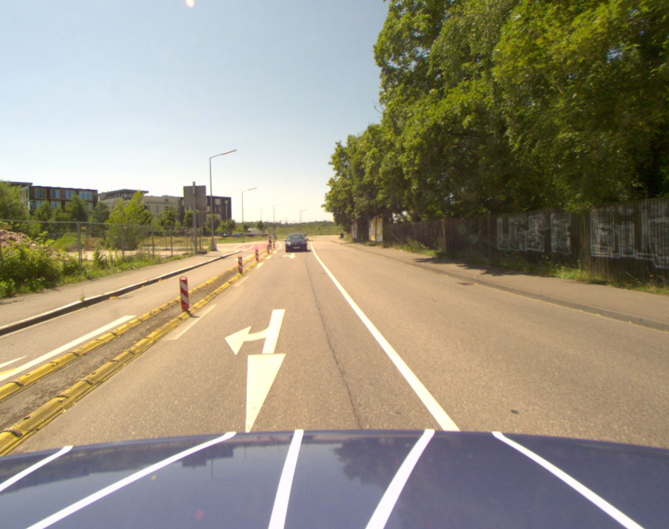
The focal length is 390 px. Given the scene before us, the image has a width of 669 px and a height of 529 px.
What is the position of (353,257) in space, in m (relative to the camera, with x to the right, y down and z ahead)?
(1.05, -0.49, 23.71)

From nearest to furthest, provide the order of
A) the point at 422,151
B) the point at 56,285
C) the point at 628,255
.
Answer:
the point at 628,255 → the point at 56,285 → the point at 422,151

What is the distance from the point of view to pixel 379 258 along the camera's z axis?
22515 millimetres

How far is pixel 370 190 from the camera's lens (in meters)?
30.4

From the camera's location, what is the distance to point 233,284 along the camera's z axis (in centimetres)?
1255

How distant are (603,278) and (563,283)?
2.86 ft

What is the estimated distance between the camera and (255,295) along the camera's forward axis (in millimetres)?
10674

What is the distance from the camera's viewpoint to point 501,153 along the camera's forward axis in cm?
1528

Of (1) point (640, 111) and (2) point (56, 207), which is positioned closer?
(1) point (640, 111)

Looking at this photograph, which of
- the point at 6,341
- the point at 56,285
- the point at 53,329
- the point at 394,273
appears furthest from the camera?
the point at 394,273

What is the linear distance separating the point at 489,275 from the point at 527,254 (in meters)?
1.87

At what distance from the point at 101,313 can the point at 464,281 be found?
393 inches

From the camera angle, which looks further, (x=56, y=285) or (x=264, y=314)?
(x=56, y=285)

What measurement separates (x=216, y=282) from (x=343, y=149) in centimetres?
3389

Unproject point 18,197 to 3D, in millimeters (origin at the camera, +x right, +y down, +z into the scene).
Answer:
(-40085, -8393, 44800)

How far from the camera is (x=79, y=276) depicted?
41.3 feet

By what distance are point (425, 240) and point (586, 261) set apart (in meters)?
13.6

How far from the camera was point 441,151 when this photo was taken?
50.3 ft

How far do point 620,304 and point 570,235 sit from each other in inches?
158

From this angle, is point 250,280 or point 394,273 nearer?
point 250,280

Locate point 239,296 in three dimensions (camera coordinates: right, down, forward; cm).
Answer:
(-267, 86, 1056)

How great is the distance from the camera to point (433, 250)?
23079 mm

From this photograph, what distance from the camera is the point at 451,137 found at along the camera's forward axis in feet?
48.8
